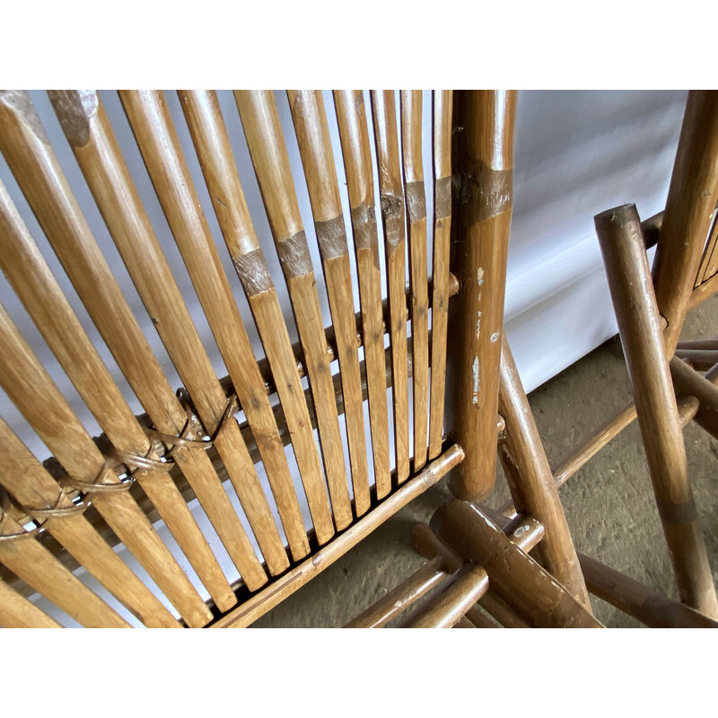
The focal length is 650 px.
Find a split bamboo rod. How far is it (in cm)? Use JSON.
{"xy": [161, 310], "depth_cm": 39.3}
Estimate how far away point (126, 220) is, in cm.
36.1
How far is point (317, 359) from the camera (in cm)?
48.0
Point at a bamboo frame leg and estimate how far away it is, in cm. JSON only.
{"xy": [481, 281], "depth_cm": 54.0}
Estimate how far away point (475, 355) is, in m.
0.59
